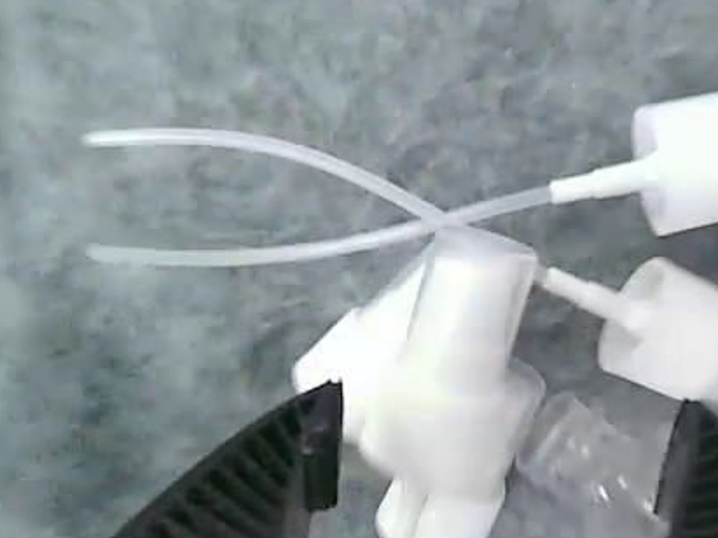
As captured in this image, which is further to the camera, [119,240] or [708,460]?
[119,240]

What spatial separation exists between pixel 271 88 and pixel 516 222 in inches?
2.55

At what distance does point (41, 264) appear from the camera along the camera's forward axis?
0.206m

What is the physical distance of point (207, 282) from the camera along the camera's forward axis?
19.8 cm

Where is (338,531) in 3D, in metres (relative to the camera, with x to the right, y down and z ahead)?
(-0.005, 0.067, 0.202)

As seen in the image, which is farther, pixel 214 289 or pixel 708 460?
pixel 214 289

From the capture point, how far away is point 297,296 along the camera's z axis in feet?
0.638

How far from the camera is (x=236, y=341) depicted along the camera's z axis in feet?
0.656

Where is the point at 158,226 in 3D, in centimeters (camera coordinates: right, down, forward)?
(-4.9, -1.0, 19.8)

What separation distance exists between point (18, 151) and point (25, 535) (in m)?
0.104

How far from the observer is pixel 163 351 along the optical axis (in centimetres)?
20.4

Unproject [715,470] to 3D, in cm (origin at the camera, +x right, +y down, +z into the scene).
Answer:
(4.9, 2.8, 10.6)

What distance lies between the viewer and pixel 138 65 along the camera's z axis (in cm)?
19.2

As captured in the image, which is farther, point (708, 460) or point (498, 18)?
point (498, 18)

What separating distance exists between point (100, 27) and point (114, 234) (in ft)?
0.162

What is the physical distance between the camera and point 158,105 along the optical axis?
0.633ft

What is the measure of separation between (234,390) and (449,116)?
0.087m

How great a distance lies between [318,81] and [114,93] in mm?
50

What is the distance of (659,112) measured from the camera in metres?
0.160

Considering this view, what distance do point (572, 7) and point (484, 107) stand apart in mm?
28

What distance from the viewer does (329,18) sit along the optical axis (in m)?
0.180
